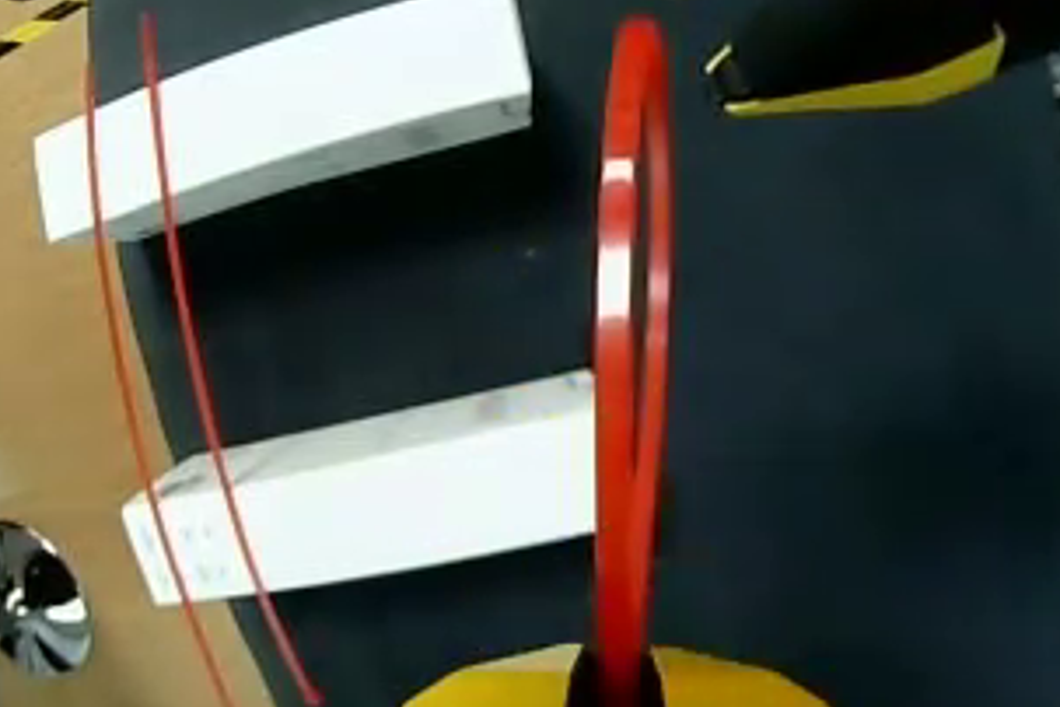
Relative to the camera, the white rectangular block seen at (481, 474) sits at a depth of 35.4 cm.
